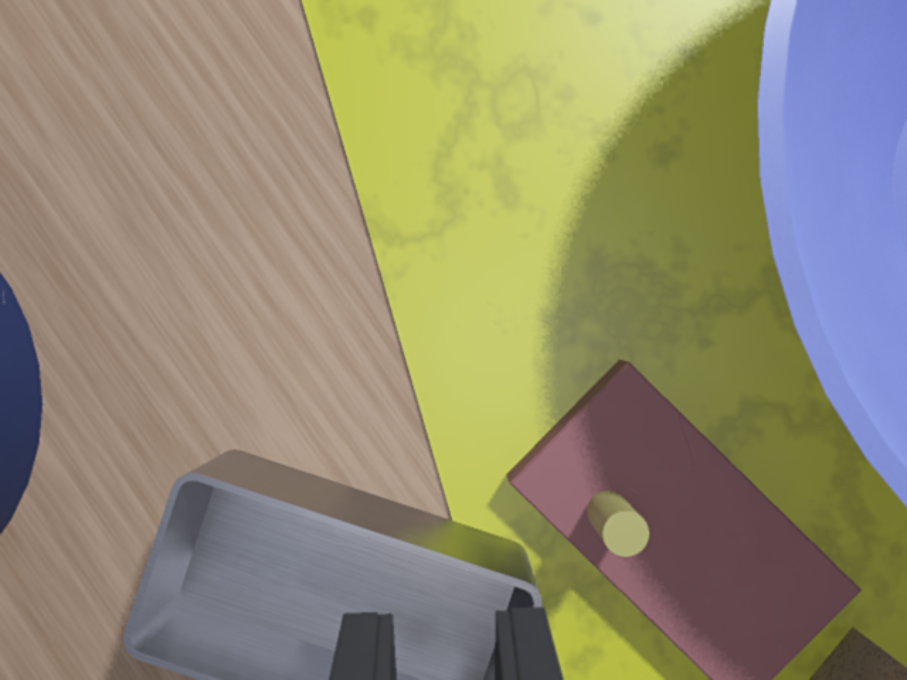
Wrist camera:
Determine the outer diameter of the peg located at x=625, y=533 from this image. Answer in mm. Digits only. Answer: 9
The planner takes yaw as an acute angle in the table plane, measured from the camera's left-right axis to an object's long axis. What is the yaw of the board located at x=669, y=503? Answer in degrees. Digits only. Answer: 44
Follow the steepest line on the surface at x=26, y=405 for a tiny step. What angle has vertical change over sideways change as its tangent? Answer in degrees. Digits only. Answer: 90
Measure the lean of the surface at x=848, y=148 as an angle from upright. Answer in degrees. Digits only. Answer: 45
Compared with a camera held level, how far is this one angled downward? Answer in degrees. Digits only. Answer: 89
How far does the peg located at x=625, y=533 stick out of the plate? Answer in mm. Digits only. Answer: 19
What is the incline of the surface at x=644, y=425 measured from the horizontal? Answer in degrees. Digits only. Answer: 0
